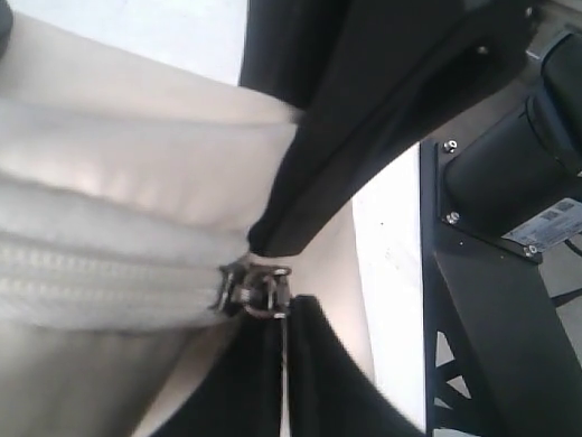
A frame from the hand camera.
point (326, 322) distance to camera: 10.3 centimeters
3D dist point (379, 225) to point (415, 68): 28.9 centimeters
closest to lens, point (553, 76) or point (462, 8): point (462, 8)
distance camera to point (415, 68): 9.8 centimeters
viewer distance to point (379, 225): 38.3 centimeters
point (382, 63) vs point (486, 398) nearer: point (382, 63)
